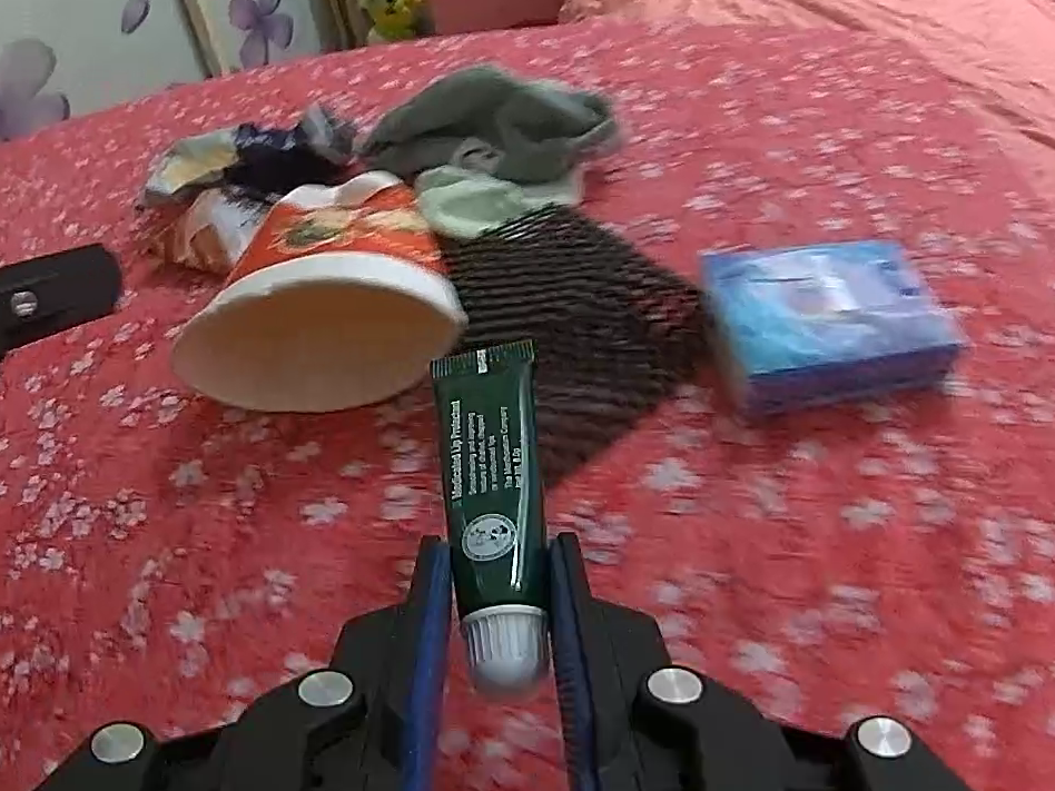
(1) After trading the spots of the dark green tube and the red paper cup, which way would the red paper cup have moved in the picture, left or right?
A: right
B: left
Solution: A
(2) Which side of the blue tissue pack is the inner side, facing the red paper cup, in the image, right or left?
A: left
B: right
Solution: A
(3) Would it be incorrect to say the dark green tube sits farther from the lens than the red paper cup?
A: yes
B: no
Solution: A
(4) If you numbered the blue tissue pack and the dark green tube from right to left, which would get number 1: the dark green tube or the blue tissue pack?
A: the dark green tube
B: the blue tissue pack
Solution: B
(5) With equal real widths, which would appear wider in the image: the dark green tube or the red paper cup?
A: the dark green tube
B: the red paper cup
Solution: A
